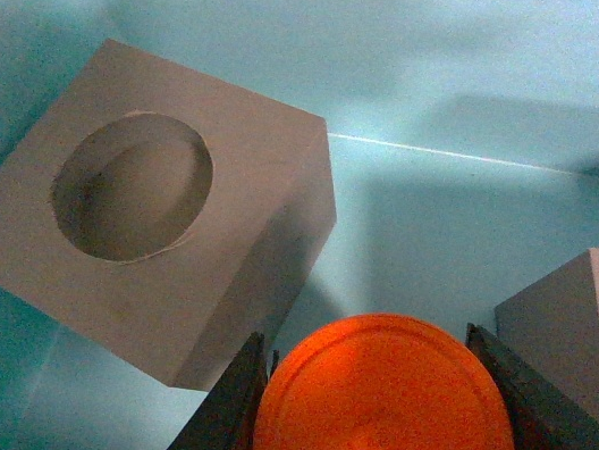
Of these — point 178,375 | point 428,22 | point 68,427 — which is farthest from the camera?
point 68,427

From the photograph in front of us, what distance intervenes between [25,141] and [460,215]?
6.92 inches

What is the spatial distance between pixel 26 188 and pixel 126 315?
5.6 cm

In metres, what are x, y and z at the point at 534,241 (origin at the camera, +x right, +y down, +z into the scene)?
(0.107, 0.007, 0.201)

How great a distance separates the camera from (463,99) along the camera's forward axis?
0.19m

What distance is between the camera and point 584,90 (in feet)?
0.54

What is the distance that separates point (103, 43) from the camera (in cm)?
16.1

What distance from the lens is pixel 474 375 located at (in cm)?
8.0

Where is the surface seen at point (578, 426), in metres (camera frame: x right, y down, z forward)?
(0.043, 0.031, 0.066)

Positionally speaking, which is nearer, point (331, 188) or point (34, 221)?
point (34, 221)

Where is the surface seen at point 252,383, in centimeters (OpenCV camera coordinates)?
(-0.8, 2.8, 8.0)

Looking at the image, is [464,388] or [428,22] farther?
[428,22]

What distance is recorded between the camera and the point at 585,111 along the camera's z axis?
175mm

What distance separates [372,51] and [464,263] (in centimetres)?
9.9

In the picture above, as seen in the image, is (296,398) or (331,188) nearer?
(296,398)

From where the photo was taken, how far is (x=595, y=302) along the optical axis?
4.51 inches

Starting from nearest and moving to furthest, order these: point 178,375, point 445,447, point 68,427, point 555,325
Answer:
point 445,447 < point 178,375 < point 555,325 < point 68,427

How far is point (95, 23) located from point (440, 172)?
0.17m

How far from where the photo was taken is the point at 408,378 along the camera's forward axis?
81mm

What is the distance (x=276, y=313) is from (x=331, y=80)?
10.1cm

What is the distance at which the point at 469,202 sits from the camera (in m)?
0.21

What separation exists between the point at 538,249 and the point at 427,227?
0.164 feet

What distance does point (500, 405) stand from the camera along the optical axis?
78mm
